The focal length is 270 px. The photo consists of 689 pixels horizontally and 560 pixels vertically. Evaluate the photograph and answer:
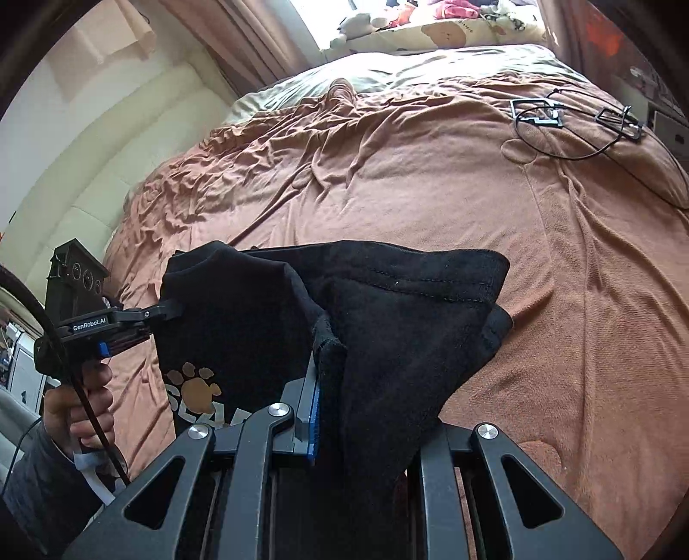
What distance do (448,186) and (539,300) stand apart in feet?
0.597

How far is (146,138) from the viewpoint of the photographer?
3.338 feet

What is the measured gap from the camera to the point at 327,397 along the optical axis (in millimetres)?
98

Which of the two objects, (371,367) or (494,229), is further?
(494,229)

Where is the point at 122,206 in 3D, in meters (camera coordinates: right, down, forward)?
(-1.037, -0.418, 0.972)

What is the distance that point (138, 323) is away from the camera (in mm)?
241

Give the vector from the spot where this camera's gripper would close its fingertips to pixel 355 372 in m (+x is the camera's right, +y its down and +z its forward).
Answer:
(0.004, -0.009, -0.034)

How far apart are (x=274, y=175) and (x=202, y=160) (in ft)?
1.668

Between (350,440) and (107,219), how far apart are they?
4.670ft

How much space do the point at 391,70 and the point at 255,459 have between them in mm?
1035

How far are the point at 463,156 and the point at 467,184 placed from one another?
6.9 cm

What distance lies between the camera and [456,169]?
1.068 ft

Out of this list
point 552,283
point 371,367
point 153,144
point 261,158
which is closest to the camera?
point 371,367

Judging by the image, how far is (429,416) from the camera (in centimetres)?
7.3

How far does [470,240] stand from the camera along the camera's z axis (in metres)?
0.257

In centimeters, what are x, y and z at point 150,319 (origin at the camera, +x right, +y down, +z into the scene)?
(-19.9, 2.6, 24.1)

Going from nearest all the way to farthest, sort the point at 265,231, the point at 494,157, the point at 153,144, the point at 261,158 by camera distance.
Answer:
the point at 494,157 < the point at 265,231 < the point at 261,158 < the point at 153,144

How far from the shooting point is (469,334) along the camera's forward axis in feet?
0.257

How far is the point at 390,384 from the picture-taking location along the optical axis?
0.084 meters

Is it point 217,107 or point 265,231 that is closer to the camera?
point 265,231

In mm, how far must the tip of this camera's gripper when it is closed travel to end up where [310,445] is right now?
58

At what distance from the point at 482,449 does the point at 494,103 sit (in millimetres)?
549

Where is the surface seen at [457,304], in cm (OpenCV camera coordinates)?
(3.9, 0.3, 8.6)

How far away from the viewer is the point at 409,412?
0.250ft

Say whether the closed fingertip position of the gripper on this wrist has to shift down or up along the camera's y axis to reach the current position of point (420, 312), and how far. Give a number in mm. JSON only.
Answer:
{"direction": "up", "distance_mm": 30}

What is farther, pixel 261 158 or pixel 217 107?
pixel 217 107

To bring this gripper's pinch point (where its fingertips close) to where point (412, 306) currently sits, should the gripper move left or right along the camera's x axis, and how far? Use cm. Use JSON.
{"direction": "right", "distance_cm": 2.5}
